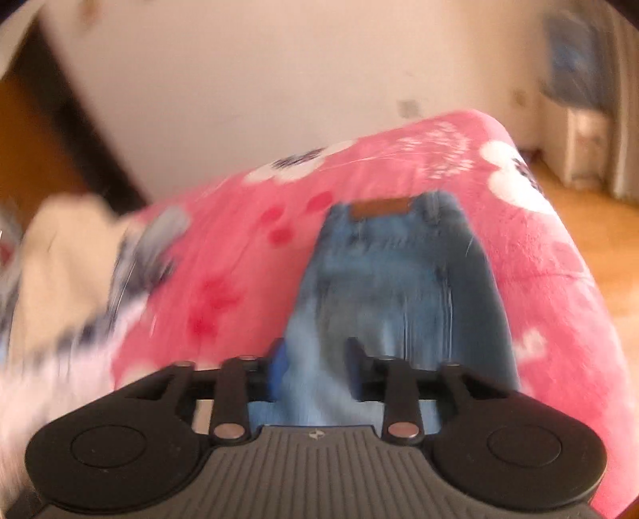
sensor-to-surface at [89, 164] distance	161.6 centimetres
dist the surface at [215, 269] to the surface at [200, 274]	2.9 centimetres
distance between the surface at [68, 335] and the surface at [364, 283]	41.9 centimetres
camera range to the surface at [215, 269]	42.9 centimetres
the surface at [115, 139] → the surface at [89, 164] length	48.7 centimetres
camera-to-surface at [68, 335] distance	31.9 centimetres
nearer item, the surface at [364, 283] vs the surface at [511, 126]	the surface at [364, 283]
